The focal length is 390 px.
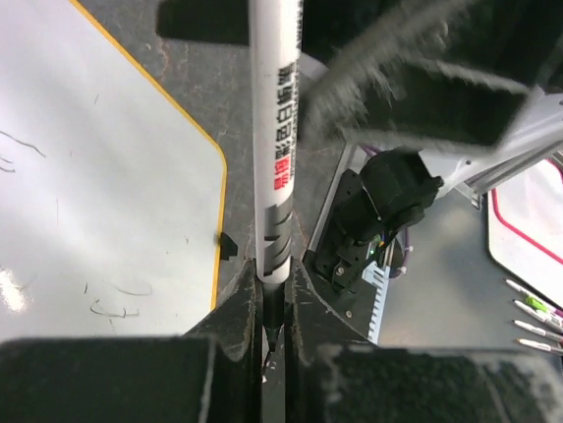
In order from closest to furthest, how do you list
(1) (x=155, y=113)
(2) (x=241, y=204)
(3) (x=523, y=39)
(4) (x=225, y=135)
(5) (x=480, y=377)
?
(5) (x=480, y=377) → (3) (x=523, y=39) → (1) (x=155, y=113) → (2) (x=241, y=204) → (4) (x=225, y=135)

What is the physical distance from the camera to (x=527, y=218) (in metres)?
0.832

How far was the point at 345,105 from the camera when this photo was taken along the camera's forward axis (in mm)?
98

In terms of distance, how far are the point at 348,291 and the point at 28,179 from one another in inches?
14.69

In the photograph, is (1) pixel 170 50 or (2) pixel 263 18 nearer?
(2) pixel 263 18

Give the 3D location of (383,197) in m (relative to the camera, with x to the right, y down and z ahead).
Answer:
(0.117, -0.016, 0.441)

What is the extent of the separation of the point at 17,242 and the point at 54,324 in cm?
5.2

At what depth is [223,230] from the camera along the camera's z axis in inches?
17.72

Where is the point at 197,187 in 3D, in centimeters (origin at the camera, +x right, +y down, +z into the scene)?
(-8.5, -2.4, 39.3)

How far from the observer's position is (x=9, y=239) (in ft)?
0.703

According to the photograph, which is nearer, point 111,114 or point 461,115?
point 461,115

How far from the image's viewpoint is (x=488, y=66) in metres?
0.125

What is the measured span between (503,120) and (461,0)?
0.151 ft

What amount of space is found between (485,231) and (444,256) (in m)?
0.167

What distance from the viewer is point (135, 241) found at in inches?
11.78

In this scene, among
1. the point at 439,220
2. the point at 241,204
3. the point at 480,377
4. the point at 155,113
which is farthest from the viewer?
the point at 439,220

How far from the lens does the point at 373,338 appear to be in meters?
0.478

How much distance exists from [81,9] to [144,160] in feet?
0.416

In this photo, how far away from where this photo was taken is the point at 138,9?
1.844ft

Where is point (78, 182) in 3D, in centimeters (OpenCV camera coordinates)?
(-14.1, -2.0, 26.5)

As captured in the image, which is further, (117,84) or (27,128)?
(117,84)

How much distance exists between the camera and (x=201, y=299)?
353 millimetres

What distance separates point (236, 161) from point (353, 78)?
16.75 inches
